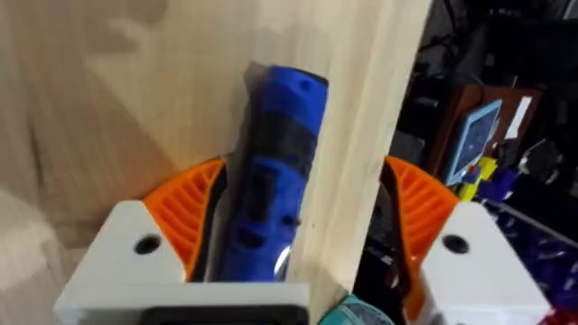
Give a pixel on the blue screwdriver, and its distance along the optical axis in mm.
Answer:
(272, 203), 195 mm

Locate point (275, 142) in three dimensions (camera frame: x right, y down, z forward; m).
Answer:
(-0.010, -0.009, 0.189)

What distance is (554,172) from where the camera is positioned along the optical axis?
96.87 inches

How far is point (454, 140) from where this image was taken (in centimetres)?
99.7

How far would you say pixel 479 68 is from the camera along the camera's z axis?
8.245 feet

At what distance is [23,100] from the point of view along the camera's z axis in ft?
0.41

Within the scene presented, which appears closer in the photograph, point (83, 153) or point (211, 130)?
point (83, 153)

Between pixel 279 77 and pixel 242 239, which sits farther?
pixel 242 239

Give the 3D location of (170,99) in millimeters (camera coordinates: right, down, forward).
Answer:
(-62, -29, 167)

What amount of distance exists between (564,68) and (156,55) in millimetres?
2781

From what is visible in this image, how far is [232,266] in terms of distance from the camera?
217 millimetres

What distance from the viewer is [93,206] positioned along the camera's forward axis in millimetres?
160

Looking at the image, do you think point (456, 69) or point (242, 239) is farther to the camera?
point (456, 69)

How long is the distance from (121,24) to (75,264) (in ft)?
0.39

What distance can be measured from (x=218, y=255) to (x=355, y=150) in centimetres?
16.6

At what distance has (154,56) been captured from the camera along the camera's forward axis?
6.04 inches

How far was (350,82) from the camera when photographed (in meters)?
0.28

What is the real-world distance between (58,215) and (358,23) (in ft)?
0.75
